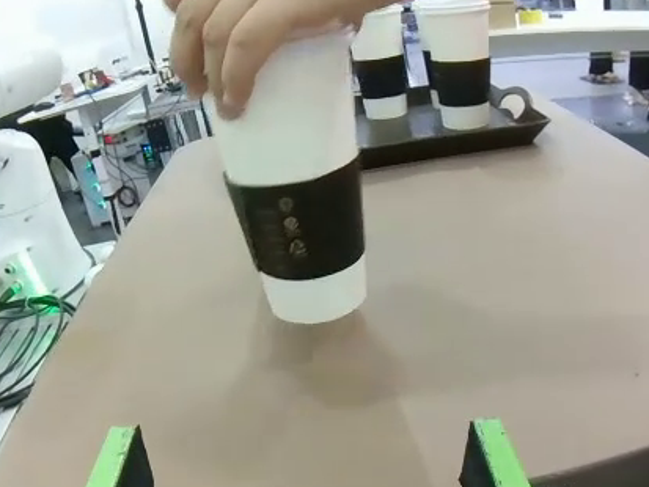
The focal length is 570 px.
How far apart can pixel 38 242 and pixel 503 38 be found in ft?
4.975

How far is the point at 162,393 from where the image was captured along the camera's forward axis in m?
0.345

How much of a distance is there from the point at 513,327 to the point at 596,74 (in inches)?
194.98

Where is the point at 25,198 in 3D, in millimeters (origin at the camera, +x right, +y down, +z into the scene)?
(-432, -69, 748)

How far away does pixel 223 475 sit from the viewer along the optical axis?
274mm

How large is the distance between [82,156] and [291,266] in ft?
9.169

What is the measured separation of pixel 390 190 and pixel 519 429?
0.355 metres

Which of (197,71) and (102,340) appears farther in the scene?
(102,340)

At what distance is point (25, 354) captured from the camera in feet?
2.233

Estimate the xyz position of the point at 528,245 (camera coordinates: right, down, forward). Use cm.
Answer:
(16.3, 0.1, 43.5)

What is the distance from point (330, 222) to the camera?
11.82 inches

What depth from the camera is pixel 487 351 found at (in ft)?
1.079

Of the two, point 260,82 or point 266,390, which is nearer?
point 260,82

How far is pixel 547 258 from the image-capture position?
0.413 meters

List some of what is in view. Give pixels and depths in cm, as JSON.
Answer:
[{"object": "held white cup", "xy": [296, 211], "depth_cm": 29.1}]

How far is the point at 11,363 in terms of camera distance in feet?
2.197

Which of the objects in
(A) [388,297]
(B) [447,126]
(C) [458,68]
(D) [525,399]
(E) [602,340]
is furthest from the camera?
(B) [447,126]

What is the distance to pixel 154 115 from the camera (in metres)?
2.483
